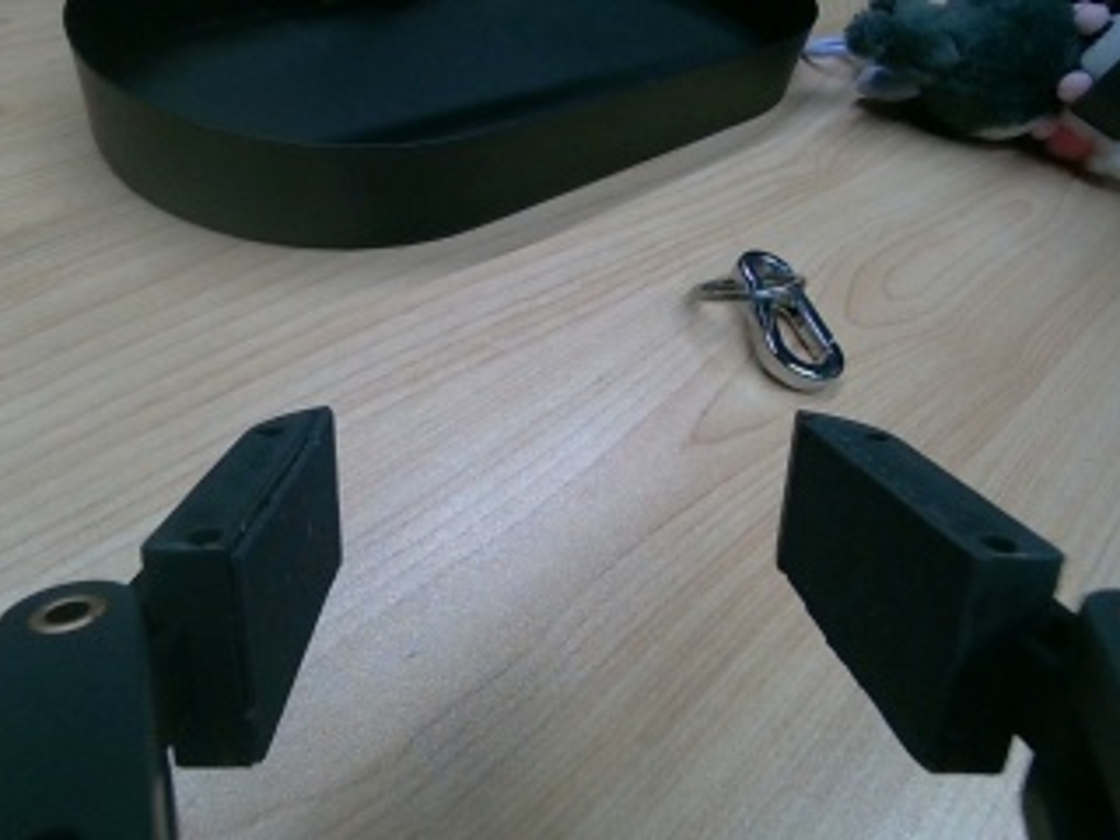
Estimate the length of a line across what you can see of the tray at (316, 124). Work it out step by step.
Physical size ≈ 21.7 cm
Opposite edges: (92, 124), (733, 124)
Apparent size = 733 - 92 = 641 px
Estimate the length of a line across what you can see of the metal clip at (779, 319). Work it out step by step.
Physical size ≈ 4.0 cm
Opposite edges: (737, 272), (835, 381)
Apparent size = sqrt((835 - 737)^2 + (381 - 272)^2) = 147 px
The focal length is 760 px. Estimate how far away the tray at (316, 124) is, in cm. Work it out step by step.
Distance from the camera = focal length * physical size / apparent size = 760 * 21.7 / 641 = 25.7 cm
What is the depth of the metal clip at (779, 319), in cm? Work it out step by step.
Distance from the camera = focal length * physical size / apparent size = 760 * 4.0 / 147 = 20.7 cm
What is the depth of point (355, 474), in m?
0.16
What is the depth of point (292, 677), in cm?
8.2
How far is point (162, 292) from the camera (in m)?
0.19
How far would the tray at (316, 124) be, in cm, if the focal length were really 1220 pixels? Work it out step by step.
Distance from the camera = focal length * physical size / apparent size = 1220 * 21.7 / 641 = 41.3 cm
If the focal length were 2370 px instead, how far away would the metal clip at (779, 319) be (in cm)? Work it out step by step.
Distance from the camera = focal length * physical size / apparent size = 2370 * 4.0 / 147 = 64.5 cm
